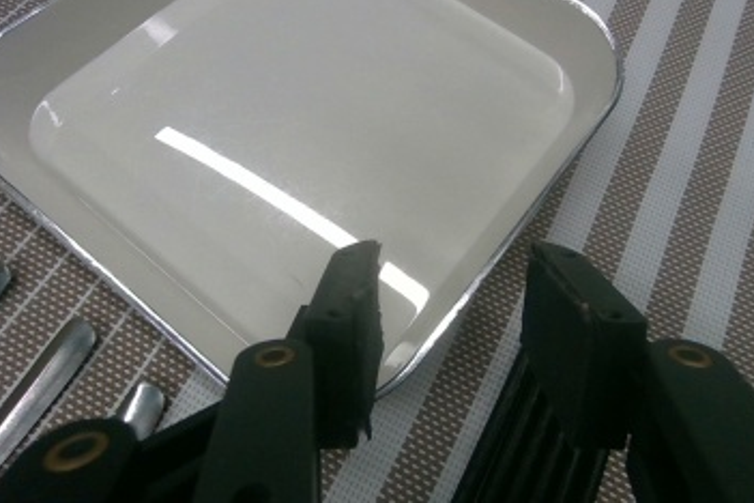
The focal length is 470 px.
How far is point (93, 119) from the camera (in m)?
0.146
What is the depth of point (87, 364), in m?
0.120
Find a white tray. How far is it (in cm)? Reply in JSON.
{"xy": [224, 130], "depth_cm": 14.6}
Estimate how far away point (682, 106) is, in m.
0.159
